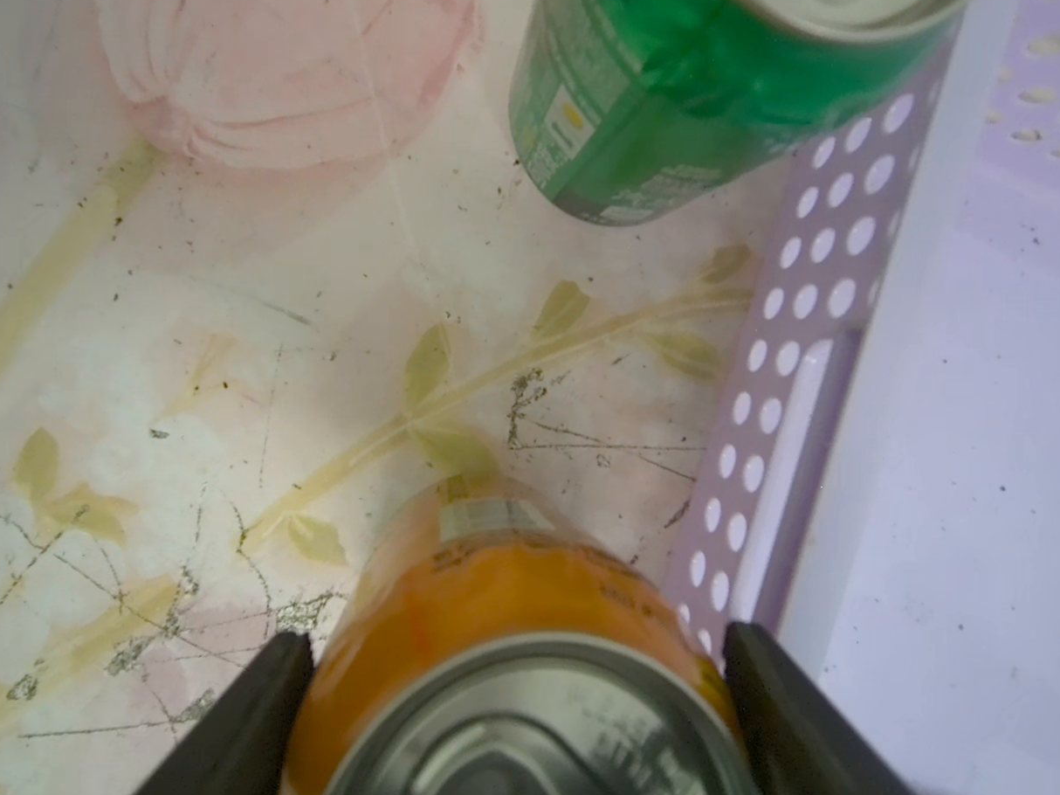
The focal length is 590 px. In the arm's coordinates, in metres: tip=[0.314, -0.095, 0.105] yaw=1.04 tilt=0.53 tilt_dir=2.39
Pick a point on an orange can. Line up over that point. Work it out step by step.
Orange can: at (518, 720)
Going straight down, the gripper lands at: (516, 663)
Gap right in the picture ≈ -0.003 m
Gap up in the picture ≈ 0.007 m (measured parallel to the ground, though from here the point appears below the landing spot)
Picture right, in the arm's axes = (cos(yaw), sin(yaw)) = (cos(1.04), sin(1.04)) = (0.506, 0.862)
Picture up, in the arm's axes = (-sin(yaw), cos(yaw)) = (-0.862, 0.506)
Move = gap right × picture right + gap up × picture up = -0.003 × (0.506, 0.862) + 0.007 × (-0.862, 0.506) = (-0.008, 0.001) m
Target = tip + move = (0.314, -0.095) + (-0.008, 0.001) = (0.306, -0.094) m
Distance to move = √((-0.008)² + 0.001²) = 0.008 m
Already lined up (within 0.02 m)? 0.008 < 0.02, so yes
